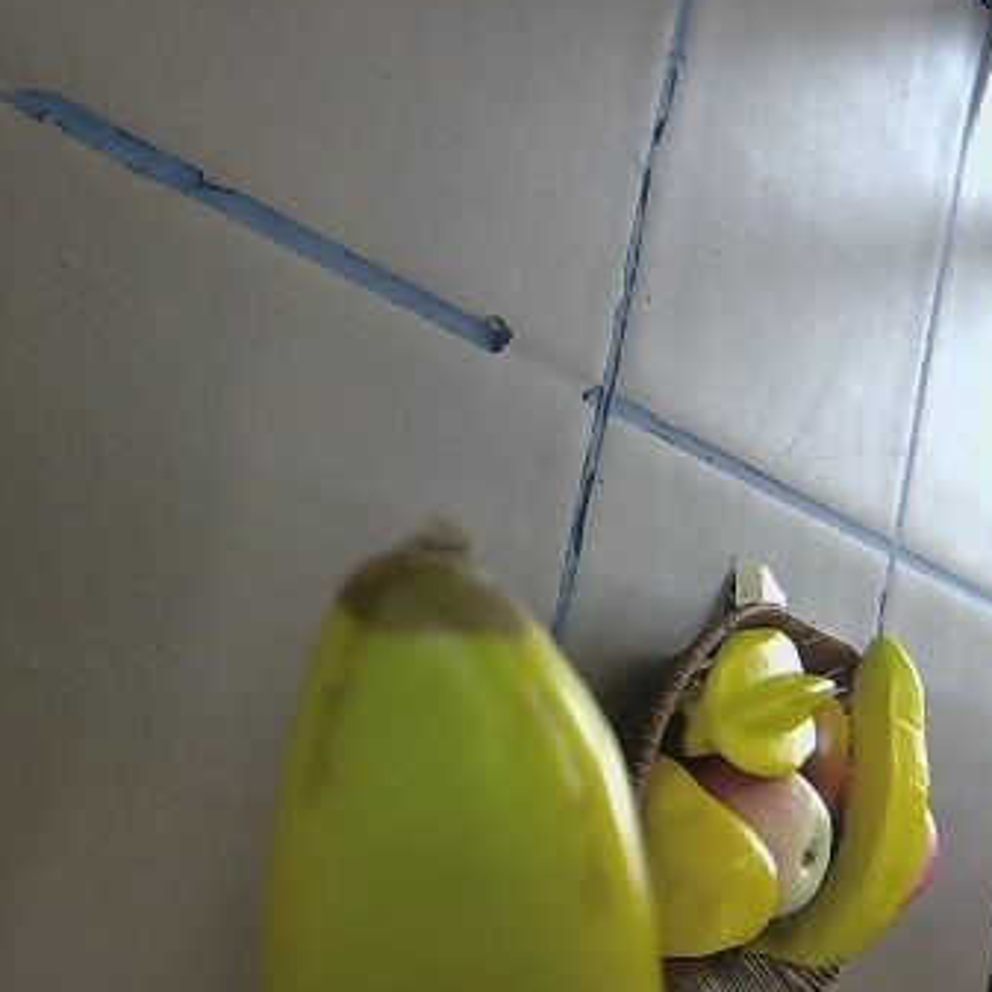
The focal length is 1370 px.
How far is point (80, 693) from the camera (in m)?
0.432
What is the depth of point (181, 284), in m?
0.449
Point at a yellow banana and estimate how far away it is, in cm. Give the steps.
Position in the image: (866, 887)
Edges: (816, 964), (921, 683)
Size in the image = √((921 - 816)² + (964 - 683)²) = 300 px
Actual size ≈ 16.5 cm
Distance from the camera = focal length × actual size / size in the image = 1370 × 16.5 / 300 = 75.3 cm
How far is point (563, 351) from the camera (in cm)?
61.9
